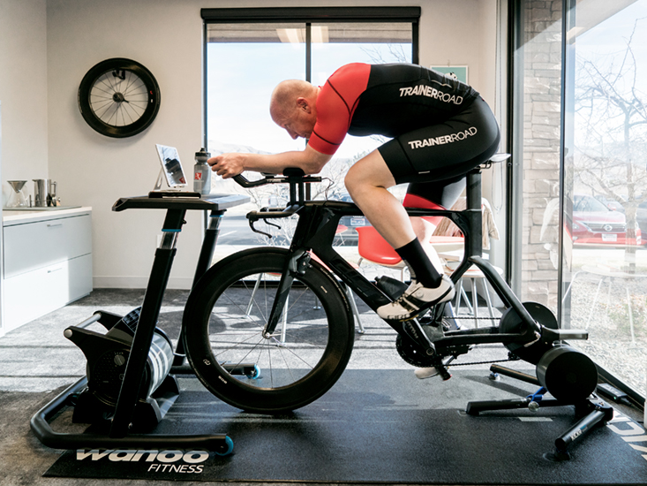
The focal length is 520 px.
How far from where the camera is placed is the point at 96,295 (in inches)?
167

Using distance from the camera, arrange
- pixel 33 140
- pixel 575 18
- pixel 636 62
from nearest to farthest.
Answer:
pixel 636 62 → pixel 575 18 → pixel 33 140

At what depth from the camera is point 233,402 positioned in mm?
1905

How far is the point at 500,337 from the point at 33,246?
300cm

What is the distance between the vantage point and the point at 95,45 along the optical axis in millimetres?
4443

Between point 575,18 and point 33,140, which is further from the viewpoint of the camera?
point 33,140

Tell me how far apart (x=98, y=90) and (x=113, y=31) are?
1.71 feet

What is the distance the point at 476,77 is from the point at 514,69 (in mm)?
671

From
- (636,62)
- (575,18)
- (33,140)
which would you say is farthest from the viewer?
(33,140)

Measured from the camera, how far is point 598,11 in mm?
2548

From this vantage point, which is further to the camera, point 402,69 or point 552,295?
point 552,295

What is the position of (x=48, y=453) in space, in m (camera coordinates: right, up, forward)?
(-0.89, -0.68, 1.68)

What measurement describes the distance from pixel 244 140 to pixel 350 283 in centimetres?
306

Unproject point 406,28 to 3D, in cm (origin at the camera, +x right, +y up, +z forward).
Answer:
(71, 185, 451)

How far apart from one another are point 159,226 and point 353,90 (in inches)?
126

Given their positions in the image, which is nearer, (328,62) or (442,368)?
(442,368)

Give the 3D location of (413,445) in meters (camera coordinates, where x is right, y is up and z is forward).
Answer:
(0.30, -0.68, 1.74)

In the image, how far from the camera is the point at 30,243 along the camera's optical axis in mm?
3395

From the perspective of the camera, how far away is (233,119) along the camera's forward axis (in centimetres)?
464

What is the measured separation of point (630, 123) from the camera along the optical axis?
2.30 m

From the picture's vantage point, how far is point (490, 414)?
1990 mm

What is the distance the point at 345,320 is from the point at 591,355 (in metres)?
1.48

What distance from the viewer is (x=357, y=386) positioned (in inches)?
89.8
